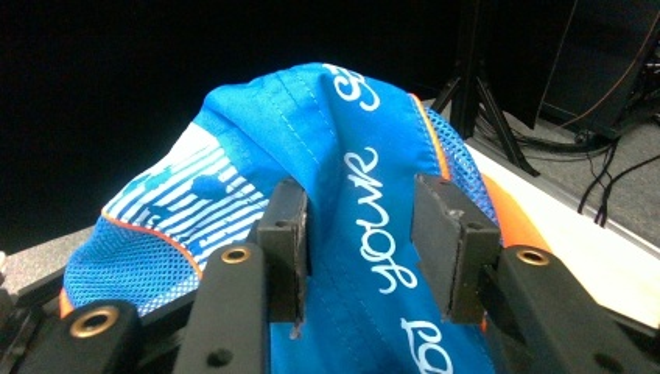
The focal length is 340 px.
What is the distance between the camera and the point at (x=45, y=279)? Reply in plain English.
The point at (x=45, y=279) has a depth from the camera of 25.3 centimetres.
What is the distance between the camera and the point at (x=621, y=215)? Reply in plain English.
The point at (x=621, y=215) has a depth from the camera of 112.6 centimetres.
What is the distance between the camera and the point at (x=491, y=275)? Reply in plain English.
The point at (x=491, y=275) has a depth from the camera of 7.2 centimetres.
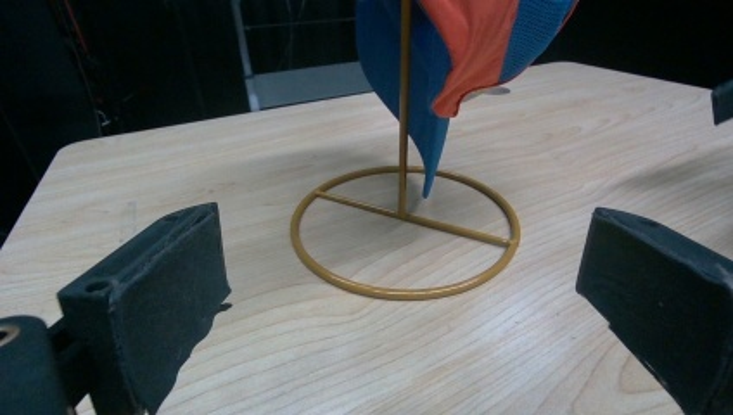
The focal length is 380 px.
What is the distance between the camera and the cap @ (x=483, y=44)? Reply in plain English.
The cap @ (x=483, y=44) has a depth from the camera of 18.2 centimetres.
What is the distance between the camera and the point at (x=642, y=182)? Reply in plain English.
The point at (x=642, y=182) has a depth from the camera of 30.7 centimetres.
What is the distance between the camera and the point at (x=464, y=334)? Reply in plain English.
The point at (x=464, y=334) has a depth from the camera of 18.6 centimetres.
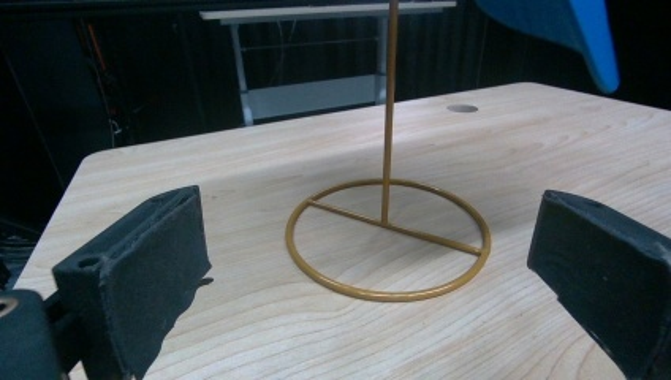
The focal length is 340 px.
What is the distance between the camera and the stand @ (x=388, y=238)? Reply in plain English.
The stand @ (x=388, y=238) has a depth from the camera of 26.9 centimetres.
What is the distance between the camera and the point at (x=285, y=366)? Reply in plain English.
The point at (x=285, y=366) has a depth from the camera of 17.8 centimetres.
What is the distance between the camera and the point at (x=197, y=349)? Reply in plain English.
The point at (x=197, y=349) has a depth from the camera of 18.8 centimetres.
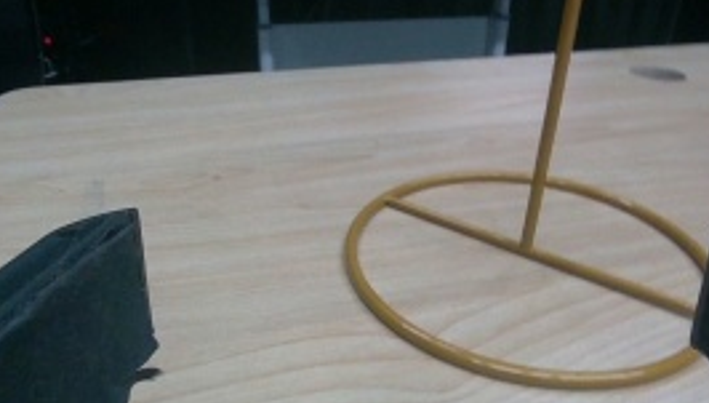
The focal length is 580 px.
What is the distance between the camera and the point at (x=219, y=108)? Reply in plain English.
The point at (x=219, y=108) has a depth from the camera of 42.6 centimetres.
What is the distance between the camera and the point at (x=499, y=340)? Reply in plain English.
The point at (x=499, y=340) has a depth from the camera of 20.7 centimetres.
What is the distance between the camera and the point at (x=534, y=73)? Reply in plain English.
The point at (x=534, y=73) has a depth from the camera of 52.0 centimetres.
